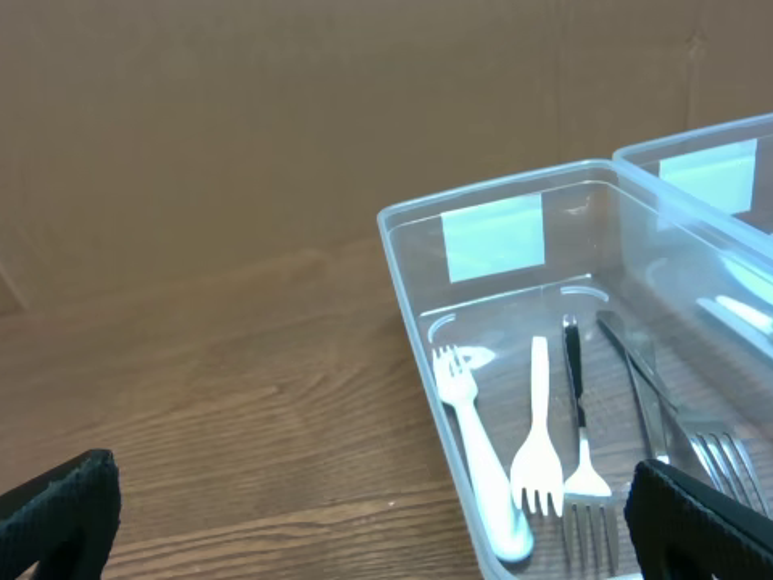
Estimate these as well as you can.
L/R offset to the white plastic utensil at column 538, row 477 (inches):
right by 3.4
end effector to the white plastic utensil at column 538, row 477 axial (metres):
0.135
